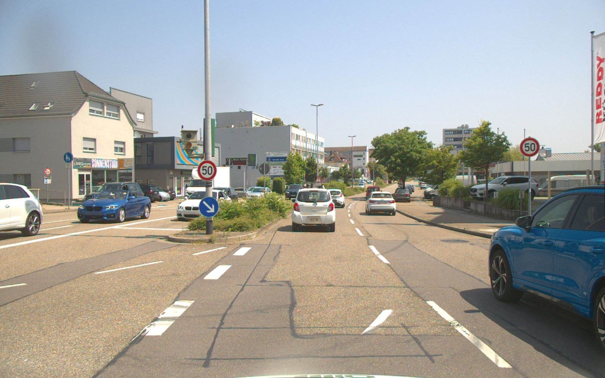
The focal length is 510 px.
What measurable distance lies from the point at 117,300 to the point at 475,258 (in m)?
8.08

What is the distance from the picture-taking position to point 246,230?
16.8 meters

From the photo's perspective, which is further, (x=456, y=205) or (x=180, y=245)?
(x=456, y=205)

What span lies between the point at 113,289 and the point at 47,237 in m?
9.03

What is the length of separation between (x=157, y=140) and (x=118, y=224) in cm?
4320

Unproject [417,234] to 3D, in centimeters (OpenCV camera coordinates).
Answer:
(389, 165, 1800)

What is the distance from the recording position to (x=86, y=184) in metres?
47.9

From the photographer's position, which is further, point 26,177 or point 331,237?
point 26,177

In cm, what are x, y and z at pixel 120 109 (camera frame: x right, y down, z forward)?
(-1956, -758, 5313)

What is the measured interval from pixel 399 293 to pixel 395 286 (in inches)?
22.1

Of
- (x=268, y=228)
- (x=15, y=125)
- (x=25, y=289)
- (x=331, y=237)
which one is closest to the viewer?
(x=25, y=289)

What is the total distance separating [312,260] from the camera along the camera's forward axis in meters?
11.2

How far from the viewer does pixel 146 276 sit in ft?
28.8

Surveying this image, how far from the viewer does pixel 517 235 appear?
6921 mm

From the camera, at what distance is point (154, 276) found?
8.87 metres

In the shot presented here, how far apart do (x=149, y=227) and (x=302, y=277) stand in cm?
1245

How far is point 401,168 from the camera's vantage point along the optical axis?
203 feet

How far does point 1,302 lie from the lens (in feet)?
22.2

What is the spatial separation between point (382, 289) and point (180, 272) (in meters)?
3.75

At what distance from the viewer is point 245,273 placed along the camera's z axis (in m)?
9.38

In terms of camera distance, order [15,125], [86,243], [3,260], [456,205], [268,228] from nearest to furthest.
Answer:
[3,260]
[86,243]
[268,228]
[456,205]
[15,125]

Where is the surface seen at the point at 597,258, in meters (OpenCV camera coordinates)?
(2.88, 0.69, 5.05)

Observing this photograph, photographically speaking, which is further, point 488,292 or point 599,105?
point 599,105
